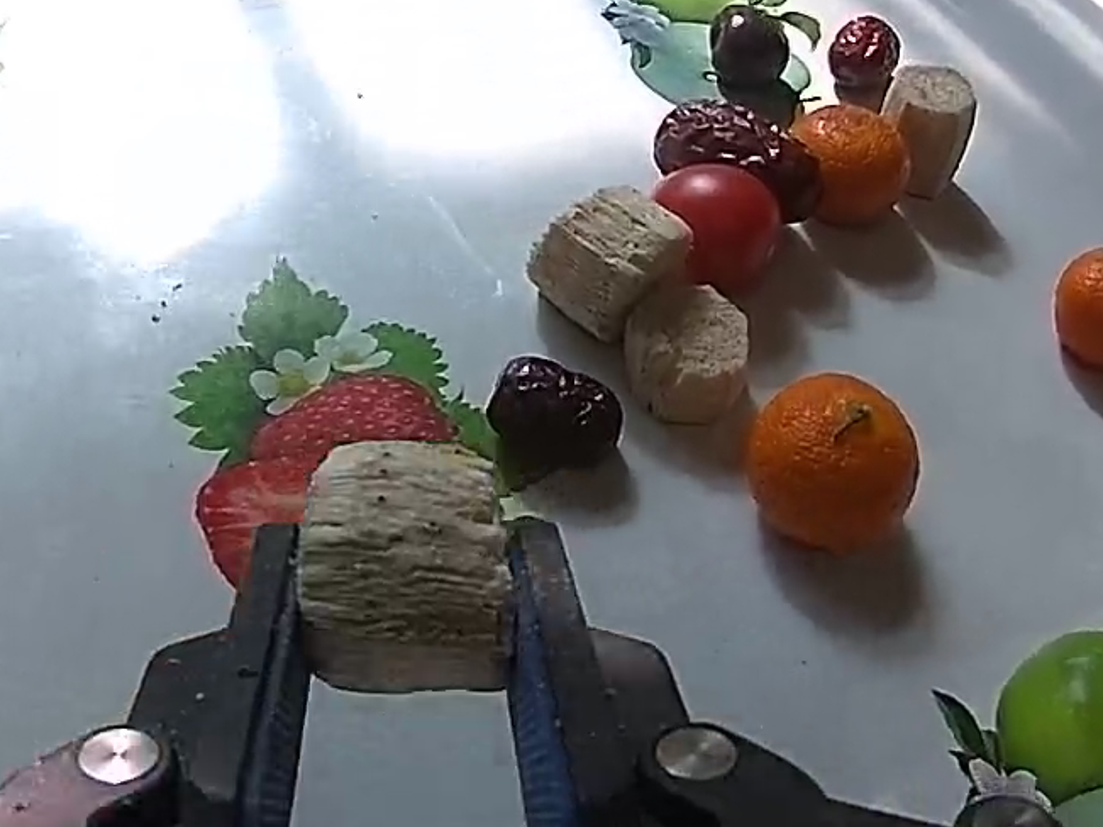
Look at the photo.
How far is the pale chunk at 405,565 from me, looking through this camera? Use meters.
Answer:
About 0.102 m.
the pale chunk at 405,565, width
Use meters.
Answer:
About 0.021 m.
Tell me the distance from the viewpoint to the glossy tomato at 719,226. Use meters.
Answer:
About 0.231 m.
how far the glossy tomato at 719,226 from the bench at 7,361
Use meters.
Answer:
About 0.165 m.
